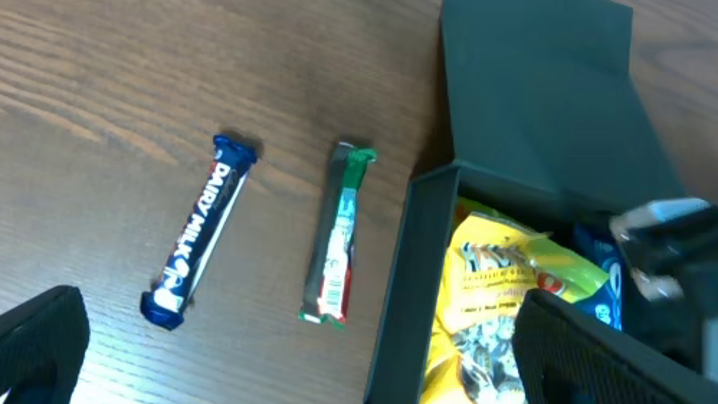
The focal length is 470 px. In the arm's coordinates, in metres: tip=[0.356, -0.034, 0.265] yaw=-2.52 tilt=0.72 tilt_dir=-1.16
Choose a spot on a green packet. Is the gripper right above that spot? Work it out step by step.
Green packet: pixel (327, 289)
Spot straight below the gripper: (230, 274)
Gap right in the image ≈ 0.070 m
Gap up in the image ≈ -0.010 m
Image right, in the arm's axes = (cos(yaw), sin(yaw)) = (cos(-2.52), sin(-2.52)) = (-0.813, -0.582)
Image up, in the arm's axes = (-sin(yaw), cos(yaw)) = (0.582, -0.813)
Move = gap right × image right + gap up × image up = 0.070 × (-0.813, -0.582) + (-0.010) × (0.582, -0.813) = (-0.063, -0.033) m
Goal = tip + move = (0.356, -0.034) + (-0.063, -0.033) = (0.293, -0.067) m
Distance to move = √((-0.063)² + (-0.033)²) = 0.071 m
Lined up (within 0.02 m)? 0.071 ≥ 0.02, so no
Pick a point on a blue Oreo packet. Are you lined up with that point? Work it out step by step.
Blue Oreo packet: pixel (596, 246)
Spot straight below the gripper: (230, 274)
Gap right in the image ≈ 0.285 m
Gap up in the image ≈ 0.023 m
Image right, in the arm's axes = (cos(yaw), sin(yaw)) = (cos(-2.52), sin(-2.52)) = (-0.813, -0.582)
Image up, in the arm's axes = (-sin(yaw), cos(yaw)) = (0.582, -0.813)
Move = gap right × image right + gap up × image up = 0.285 × (-0.813, -0.582) + 0.023 × (0.582, -0.813) = (-0.218, -0.185) m
Goal = tip + move = (0.356, -0.034) + (-0.218, -0.185) = (0.138, -0.219) m
Distance to move = √((-0.218)² + (-0.185)²) = 0.286 m
Lined up (within 0.02 m)? 0.286 ≥ 0.02, so no
